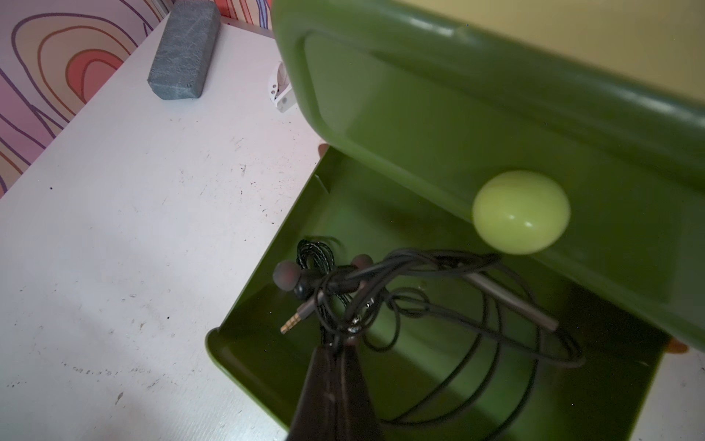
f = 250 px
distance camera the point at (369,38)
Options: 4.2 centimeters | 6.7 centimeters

6.7 centimeters

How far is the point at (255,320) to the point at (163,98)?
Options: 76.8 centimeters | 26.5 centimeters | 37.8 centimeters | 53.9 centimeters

37.8 centimeters

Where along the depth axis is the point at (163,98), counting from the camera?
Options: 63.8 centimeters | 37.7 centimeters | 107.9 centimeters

37.7 centimeters

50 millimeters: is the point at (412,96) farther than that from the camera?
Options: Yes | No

Yes

